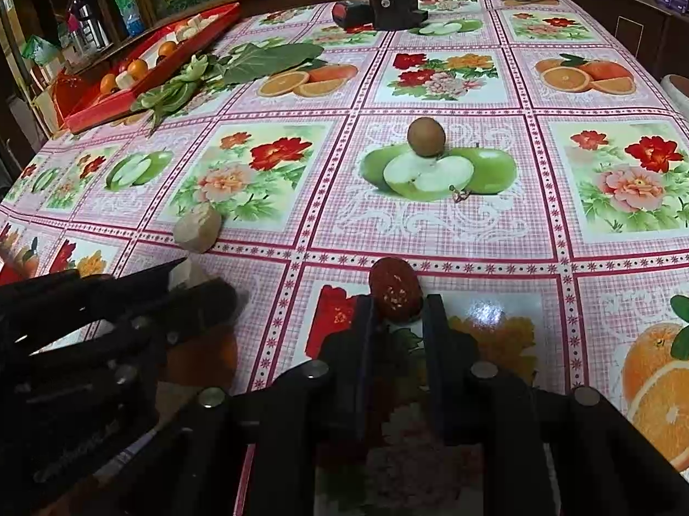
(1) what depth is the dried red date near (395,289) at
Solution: It's roughly 12.1 cm from the lens.
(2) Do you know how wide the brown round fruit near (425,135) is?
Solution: roughly 2.0 cm
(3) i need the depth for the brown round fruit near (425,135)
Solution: Close to 16.8 cm.
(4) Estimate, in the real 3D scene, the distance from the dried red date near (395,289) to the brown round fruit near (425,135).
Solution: About 8.4 cm apart.
